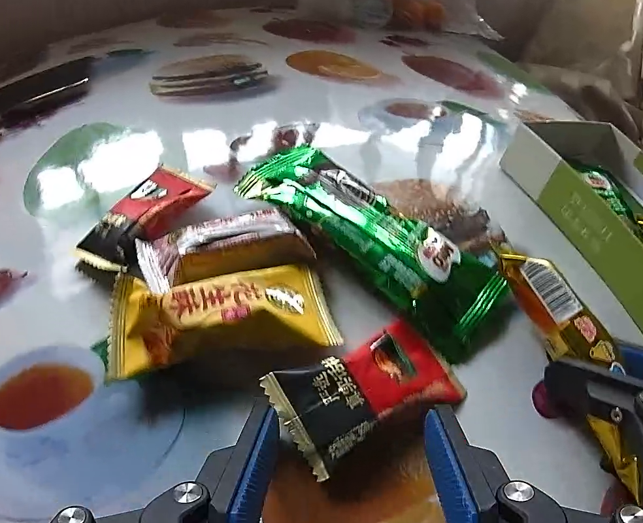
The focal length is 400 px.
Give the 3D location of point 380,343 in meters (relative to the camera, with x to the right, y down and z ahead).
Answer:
(0.021, 0.028, 0.137)

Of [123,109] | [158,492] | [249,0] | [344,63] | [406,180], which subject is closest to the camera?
[158,492]

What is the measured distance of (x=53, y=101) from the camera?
0.252m

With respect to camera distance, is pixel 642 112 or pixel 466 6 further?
pixel 642 112

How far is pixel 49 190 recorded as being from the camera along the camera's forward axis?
187 mm

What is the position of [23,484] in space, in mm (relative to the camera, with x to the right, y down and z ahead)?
(-107, 72, 95)

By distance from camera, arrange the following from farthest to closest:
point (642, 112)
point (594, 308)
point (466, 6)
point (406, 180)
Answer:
point (642, 112) > point (466, 6) > point (406, 180) > point (594, 308)

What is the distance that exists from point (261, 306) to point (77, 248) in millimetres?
96

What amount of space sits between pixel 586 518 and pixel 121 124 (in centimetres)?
29.4

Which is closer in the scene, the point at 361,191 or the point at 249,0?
the point at 361,191

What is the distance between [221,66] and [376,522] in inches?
12.85

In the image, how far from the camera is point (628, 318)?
0.176 meters

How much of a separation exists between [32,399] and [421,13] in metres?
0.530

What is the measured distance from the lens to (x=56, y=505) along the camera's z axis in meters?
0.094

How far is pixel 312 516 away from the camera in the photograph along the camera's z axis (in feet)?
0.348

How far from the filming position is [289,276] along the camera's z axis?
6.00 inches

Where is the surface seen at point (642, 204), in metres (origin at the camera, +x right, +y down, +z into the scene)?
(0.266, -0.058, 0.257)

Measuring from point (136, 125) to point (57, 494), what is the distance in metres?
0.214

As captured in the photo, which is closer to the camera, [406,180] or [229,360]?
[229,360]

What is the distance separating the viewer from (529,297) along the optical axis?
0.487 feet

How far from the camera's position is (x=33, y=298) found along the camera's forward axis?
14.4 cm

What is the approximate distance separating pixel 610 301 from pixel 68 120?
0.367m

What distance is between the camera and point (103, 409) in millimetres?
119
